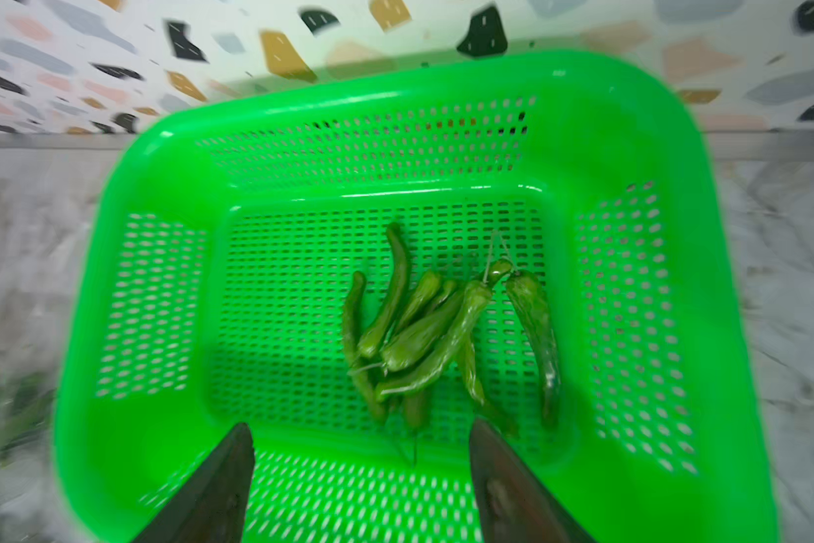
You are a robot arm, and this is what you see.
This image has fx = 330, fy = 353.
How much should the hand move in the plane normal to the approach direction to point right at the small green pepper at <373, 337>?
7 millimeters right, then 73 millimeters down.

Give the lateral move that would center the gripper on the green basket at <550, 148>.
125 millimeters right.

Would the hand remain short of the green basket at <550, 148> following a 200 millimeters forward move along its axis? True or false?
false

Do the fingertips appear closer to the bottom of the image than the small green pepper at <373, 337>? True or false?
True.

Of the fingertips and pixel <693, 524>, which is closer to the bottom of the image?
Pixel <693, 524>.

